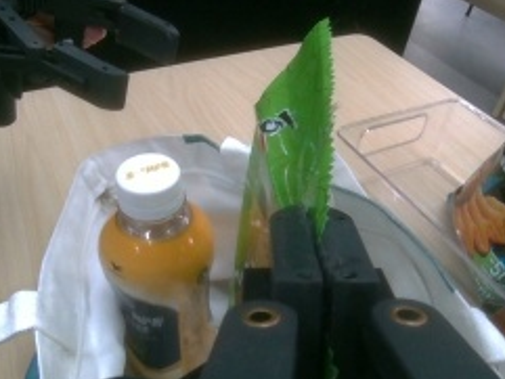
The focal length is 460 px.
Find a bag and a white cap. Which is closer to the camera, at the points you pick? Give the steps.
Bag: pixel (68, 310), depth ≈ 23.9 cm
White cap: pixel (147, 172), depth ≈ 20.7 cm
Depths: 20.7 < 23.9
Closer to the camera: white cap
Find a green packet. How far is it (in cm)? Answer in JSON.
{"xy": [290, 160], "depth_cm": 12.6}
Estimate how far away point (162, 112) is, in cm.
53.3
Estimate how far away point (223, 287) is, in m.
0.338
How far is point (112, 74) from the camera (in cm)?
23.1
